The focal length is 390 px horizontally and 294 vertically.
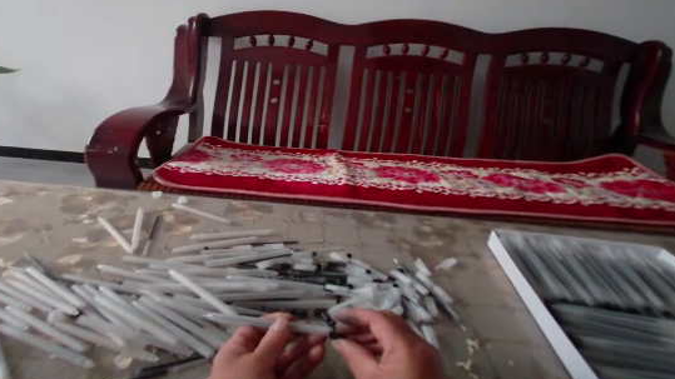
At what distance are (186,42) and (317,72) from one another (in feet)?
1.63

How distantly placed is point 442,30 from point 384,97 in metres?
0.40

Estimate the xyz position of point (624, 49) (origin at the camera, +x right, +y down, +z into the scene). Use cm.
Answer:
(101.8, -66.4, 140.6)

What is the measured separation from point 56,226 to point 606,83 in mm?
1772

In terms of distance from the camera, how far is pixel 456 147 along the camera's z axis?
150.8cm

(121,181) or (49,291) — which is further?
(121,181)

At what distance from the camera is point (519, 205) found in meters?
1.11

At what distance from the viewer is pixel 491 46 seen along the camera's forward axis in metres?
1.39

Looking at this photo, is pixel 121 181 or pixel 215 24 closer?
pixel 121 181

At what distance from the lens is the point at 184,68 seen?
51.22 inches

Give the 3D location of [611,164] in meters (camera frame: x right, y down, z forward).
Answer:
(0.976, -0.136, 1.545)

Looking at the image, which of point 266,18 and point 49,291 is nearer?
point 49,291

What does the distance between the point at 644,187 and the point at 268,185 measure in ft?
4.00

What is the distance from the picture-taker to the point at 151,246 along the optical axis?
1.912ft

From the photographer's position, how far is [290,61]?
134.5 centimetres

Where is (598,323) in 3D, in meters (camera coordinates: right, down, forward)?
(0.288, 0.190, 0.536)

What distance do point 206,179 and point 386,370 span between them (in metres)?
0.81

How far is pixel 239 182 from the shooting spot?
3.427ft

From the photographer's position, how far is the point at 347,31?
1324 millimetres

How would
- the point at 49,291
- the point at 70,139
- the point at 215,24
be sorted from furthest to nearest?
1. the point at 70,139
2. the point at 215,24
3. the point at 49,291

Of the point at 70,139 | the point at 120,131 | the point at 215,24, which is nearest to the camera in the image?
the point at 120,131

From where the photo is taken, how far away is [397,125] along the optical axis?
1.46 meters

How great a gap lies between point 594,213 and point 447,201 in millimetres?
386
